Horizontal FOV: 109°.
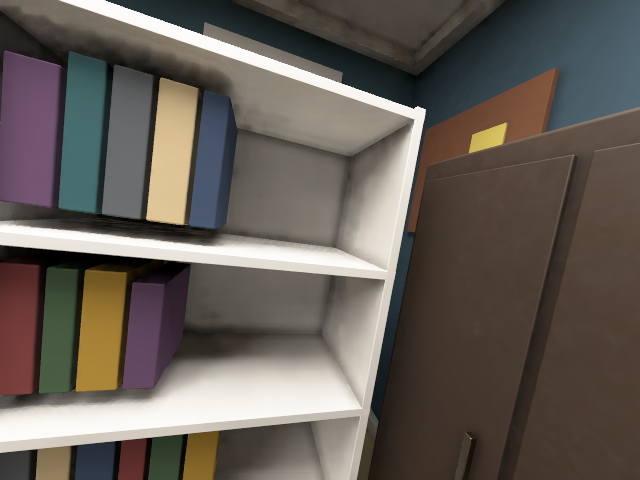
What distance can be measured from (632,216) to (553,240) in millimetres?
87

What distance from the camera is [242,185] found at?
29.20 inches

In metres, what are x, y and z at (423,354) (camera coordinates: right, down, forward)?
(0.276, 0.305, 0.607)

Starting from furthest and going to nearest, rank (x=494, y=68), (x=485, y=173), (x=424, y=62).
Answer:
(x=424, y=62) → (x=494, y=68) → (x=485, y=173)

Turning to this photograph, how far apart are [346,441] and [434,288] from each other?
0.463 m

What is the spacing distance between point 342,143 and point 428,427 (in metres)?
0.802

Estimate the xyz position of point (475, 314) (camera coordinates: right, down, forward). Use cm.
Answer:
(33.2, 15.9, 48.6)

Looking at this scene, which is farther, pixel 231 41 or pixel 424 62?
pixel 424 62

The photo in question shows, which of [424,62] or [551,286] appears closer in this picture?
[551,286]

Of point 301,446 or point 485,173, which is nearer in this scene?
point 485,173

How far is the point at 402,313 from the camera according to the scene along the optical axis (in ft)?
2.321

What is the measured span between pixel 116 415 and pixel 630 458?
789 mm

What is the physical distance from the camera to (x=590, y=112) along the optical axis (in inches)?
33.45

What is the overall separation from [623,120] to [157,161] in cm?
74.5

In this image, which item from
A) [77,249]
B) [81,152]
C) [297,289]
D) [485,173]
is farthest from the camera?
[297,289]

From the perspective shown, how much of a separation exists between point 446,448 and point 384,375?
1452mm

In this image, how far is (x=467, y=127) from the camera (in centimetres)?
131.4

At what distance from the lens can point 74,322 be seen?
0.417 metres

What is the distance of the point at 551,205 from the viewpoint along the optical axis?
38.5 centimetres

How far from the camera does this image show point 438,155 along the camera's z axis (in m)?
1.503

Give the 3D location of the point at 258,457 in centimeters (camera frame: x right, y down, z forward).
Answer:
(-19.5, 69.0, 72.3)

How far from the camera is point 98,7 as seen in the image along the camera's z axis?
13.23 inches

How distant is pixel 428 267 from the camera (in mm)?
630
